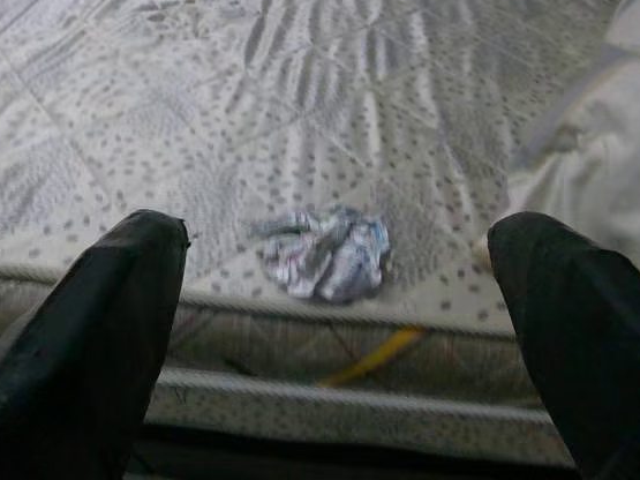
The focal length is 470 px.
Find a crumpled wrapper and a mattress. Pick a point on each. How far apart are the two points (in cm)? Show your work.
Crumpled wrapper: at (322, 256), depth ≈ 32.9 cm
Mattress: at (317, 77), depth ≈ 51.0 cm
Gap in the image plane ≈ 17.3 cm
Depth gap = 51.0 - 32.9 = 18.1 cm
Straight-line distance = √(gap in the image plane² + depth gap²) = √(17.3² + 18.1²) = 25.0 cm
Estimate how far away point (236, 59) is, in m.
0.524
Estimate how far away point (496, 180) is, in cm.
42.2
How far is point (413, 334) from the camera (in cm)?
32.5
